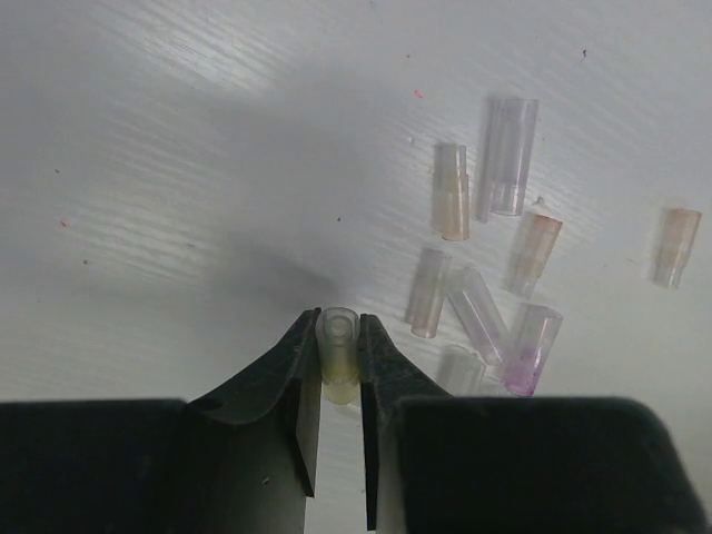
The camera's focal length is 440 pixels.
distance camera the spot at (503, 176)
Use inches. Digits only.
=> 6.2
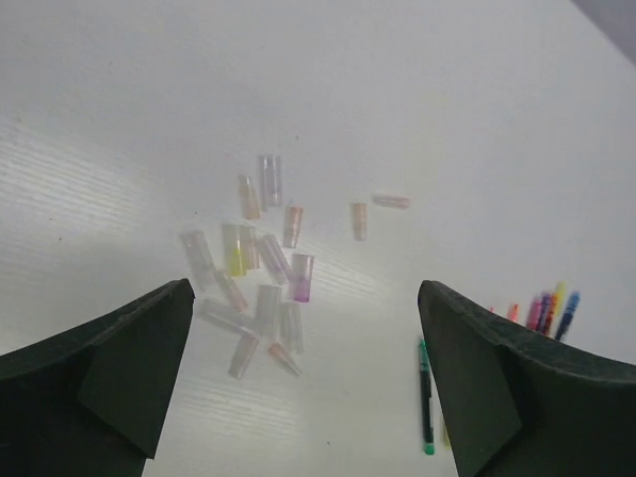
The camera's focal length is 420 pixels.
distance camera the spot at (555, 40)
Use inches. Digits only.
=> 19.5
